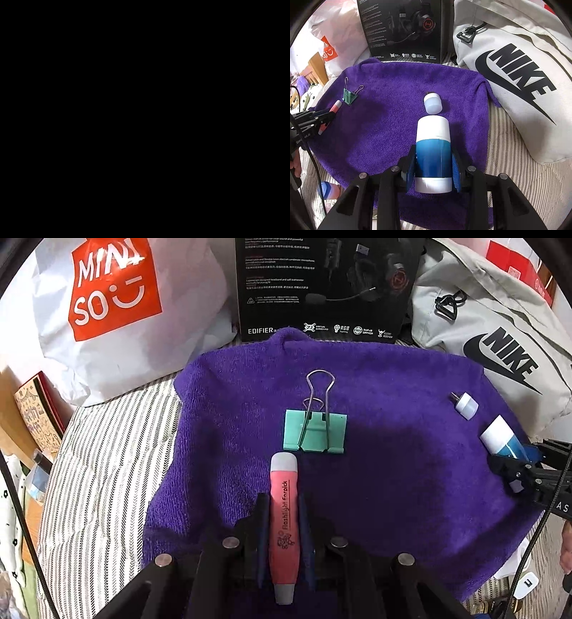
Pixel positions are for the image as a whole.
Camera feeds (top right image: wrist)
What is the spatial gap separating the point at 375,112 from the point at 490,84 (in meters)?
0.18

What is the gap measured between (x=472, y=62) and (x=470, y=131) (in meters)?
0.12

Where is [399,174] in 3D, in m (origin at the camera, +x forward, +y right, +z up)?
(0.071, -0.025, -0.040)

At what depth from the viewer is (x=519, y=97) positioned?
103 millimetres

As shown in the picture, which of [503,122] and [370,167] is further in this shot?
[503,122]

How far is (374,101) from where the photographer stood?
170mm

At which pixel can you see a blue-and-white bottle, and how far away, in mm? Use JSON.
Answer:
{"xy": [433, 152], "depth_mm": 91}

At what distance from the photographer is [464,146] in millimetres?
127

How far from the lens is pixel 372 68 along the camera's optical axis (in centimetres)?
18.7

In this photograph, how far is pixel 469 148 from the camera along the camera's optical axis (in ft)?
0.38

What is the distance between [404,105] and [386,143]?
0.210ft

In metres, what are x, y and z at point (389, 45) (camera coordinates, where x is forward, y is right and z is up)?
(0.207, -0.109, 0.186)

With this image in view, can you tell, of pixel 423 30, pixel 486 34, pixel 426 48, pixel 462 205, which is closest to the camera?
pixel 462 205

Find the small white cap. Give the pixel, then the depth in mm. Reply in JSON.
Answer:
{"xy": [433, 103], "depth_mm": 138}

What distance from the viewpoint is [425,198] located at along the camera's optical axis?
3.82 inches

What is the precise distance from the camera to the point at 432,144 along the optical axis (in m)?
0.10

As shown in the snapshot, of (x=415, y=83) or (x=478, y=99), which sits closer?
(x=478, y=99)

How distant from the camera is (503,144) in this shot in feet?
0.43

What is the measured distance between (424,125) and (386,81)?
0.481 ft
